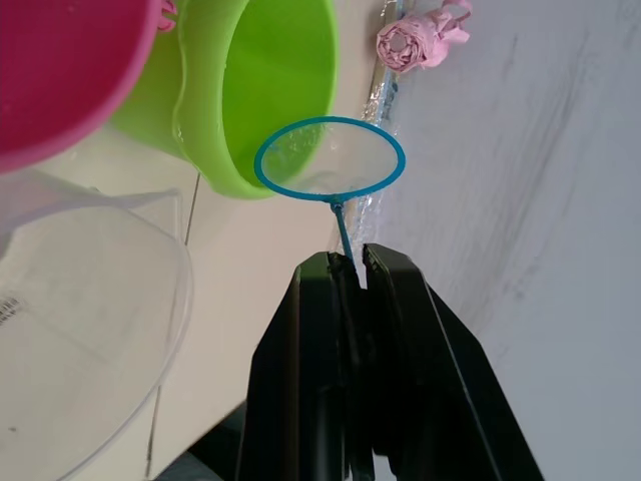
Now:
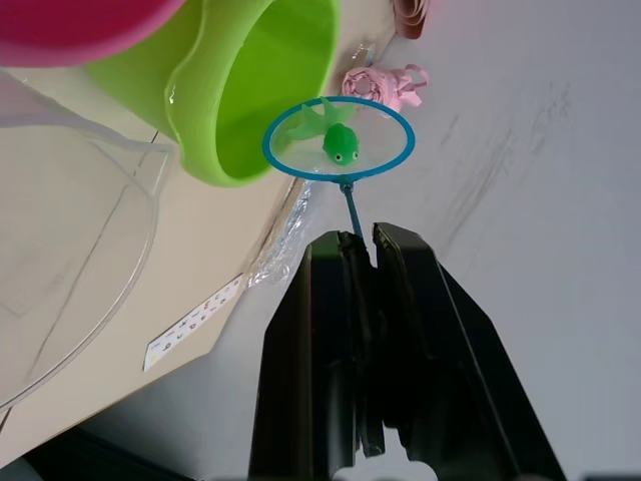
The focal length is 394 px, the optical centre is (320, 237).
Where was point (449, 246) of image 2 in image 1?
[547, 162]
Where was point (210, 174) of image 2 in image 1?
moved
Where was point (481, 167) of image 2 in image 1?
[568, 61]
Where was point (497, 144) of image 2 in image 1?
[583, 27]
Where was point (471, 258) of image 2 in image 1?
[578, 169]
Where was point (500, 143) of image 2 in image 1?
[587, 24]
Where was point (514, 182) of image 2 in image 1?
[616, 65]
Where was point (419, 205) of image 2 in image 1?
[501, 128]
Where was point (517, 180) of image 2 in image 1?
[620, 61]
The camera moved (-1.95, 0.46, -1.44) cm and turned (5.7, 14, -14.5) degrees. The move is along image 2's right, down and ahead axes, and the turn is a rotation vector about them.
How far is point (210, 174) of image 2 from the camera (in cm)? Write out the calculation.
In image 1: it moved, so can't triangulate
Depth by eye: about 20.6 cm
